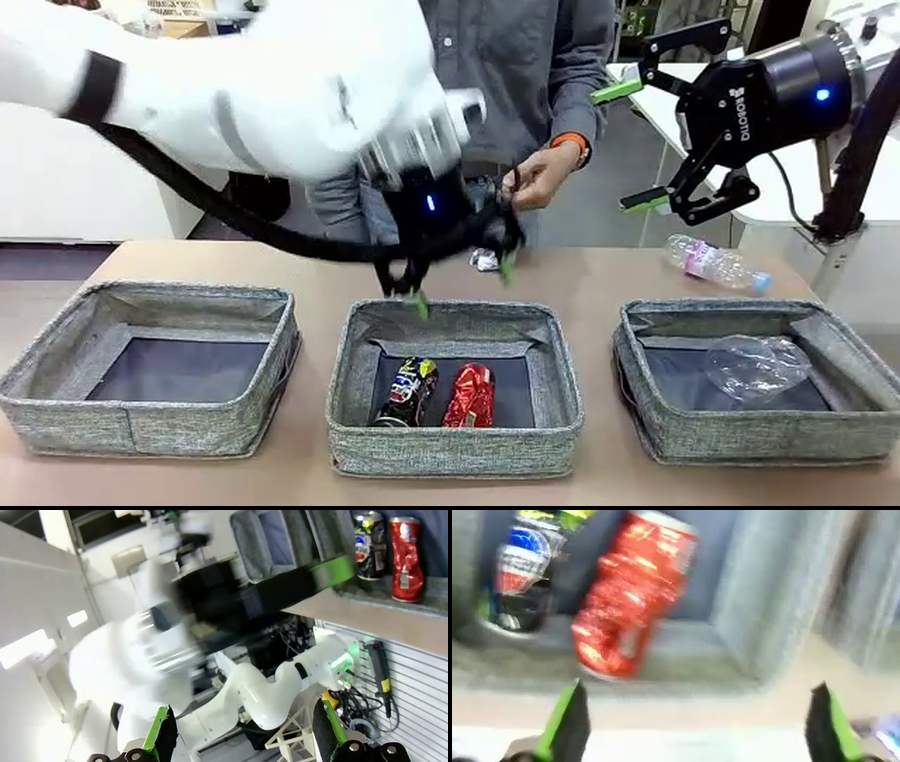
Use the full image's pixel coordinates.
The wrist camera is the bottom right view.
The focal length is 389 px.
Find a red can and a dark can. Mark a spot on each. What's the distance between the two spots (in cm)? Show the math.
Red can: at (626, 595), depth ≈ 26.9 cm
Dark can: at (535, 562), depth ≈ 24.5 cm
Difference in the image plane ≈ 6.2 cm
Depth difference = 26.9 − 24.5 = 2.4 cm
Total distance = √(difference in the image plane² + depth difference²) = √(6.2² + 2.4²) = 6.6 cm
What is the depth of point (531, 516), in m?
0.230
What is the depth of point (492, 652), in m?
0.288
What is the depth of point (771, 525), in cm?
31.4
